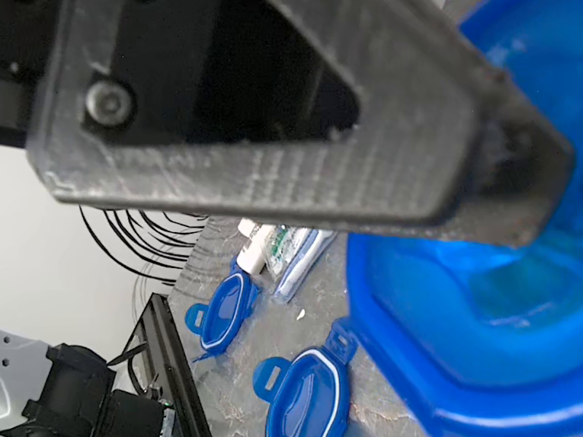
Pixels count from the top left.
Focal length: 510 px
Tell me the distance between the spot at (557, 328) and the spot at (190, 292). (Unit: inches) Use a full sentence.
The segment joining the spot at (557, 328) and the spot at (190, 292) has a length of 25 in.
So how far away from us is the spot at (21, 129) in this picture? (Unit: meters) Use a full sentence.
Measured from the camera, the spot at (21, 129) is 0.11 m away.
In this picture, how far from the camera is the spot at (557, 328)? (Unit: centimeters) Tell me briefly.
The spot at (557, 328) is at a depth of 7 cm.
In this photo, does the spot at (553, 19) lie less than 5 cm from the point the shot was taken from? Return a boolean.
False
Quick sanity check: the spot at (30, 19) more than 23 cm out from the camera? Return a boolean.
False
